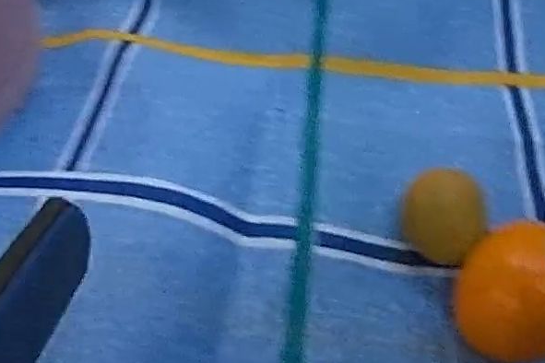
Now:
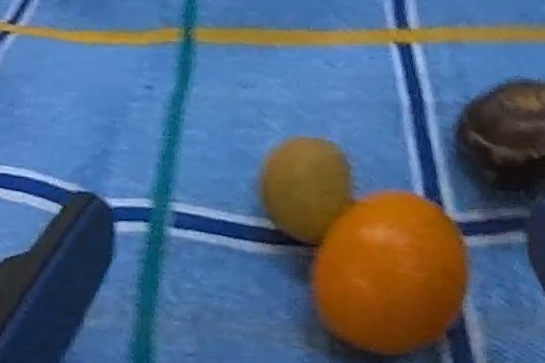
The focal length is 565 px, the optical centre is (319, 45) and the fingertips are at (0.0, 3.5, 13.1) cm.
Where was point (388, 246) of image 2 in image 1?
[525, 270]
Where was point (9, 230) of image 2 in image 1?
[156, 241]
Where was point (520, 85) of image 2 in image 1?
out of view
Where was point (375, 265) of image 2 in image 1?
[520, 287]
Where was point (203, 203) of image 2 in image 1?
[343, 223]
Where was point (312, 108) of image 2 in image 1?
[437, 140]
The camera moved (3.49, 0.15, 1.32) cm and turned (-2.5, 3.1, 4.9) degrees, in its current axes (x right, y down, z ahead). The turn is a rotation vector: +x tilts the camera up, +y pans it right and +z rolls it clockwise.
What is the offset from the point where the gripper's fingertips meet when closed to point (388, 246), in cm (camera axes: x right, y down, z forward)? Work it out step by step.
In image 1: (525, 270)
Lens distortion: too large to triangulate
Estimated depth ≈ 11.6 cm
Right of the camera ≈ 1.5 cm
Down from the camera ≈ 4.3 cm
Offset = (right, down, depth) − fingertips = (1.5, 4.3, 11.6) − (0.0, 3.5, 13.1) = (1.5, 0.8, -1.5) cm
Between the fingers? yes
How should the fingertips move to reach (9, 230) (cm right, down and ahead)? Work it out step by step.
In image 1: (156, 241)
Lens distortion: too large to triangulate
Estimated depth ≈ 12.7 cm
Right of the camera ≈ -8.2 cm
Down from the camera ≈ 4.9 cm
Offset = (right, down, depth) − fingertips = (-8.2, 4.9, 12.7) − (0.0, 3.5, 13.1) = (-8.2, 1.4, -0.4) cm
Between the fingers? no
